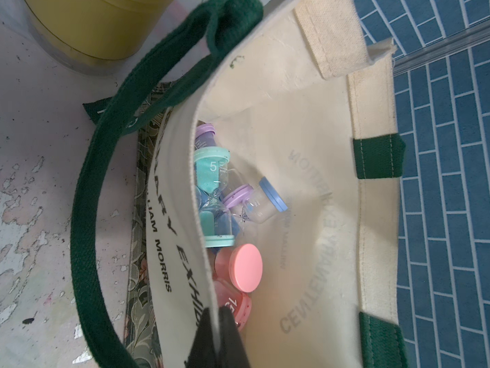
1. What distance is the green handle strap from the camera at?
approx. 9.5 centimetres
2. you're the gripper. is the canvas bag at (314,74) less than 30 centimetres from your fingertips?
yes
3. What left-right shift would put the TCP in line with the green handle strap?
0.2 centimetres right
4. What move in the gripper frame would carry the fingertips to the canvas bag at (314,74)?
7.4 centimetres right, then 7.0 centimetres up, then 13.0 centimetres forward
